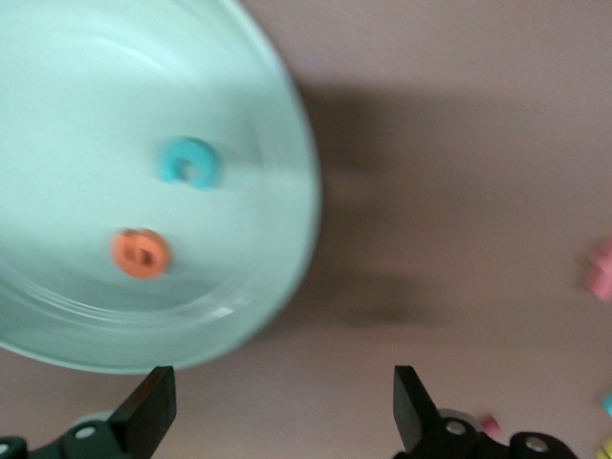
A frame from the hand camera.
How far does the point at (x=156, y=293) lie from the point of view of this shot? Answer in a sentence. Looking through the camera, the point at (x=156, y=293) is about 190 mm away.
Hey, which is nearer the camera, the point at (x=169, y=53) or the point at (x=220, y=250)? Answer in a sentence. Of the point at (x=169, y=53) and the point at (x=220, y=250), nearest the camera position is the point at (x=169, y=53).
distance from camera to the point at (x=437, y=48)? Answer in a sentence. The camera sees the point at (x=437, y=48) at a depth of 150 mm.
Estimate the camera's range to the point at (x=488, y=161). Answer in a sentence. Along the camera's viewing axis, the point at (x=488, y=161) is 170 mm out.
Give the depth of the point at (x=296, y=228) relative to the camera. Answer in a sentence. The estimated depth of the point at (x=296, y=228) from the camera is 161 mm.
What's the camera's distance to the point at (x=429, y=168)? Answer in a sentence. The z-distance from the camera to the point at (x=429, y=168) is 172 mm.
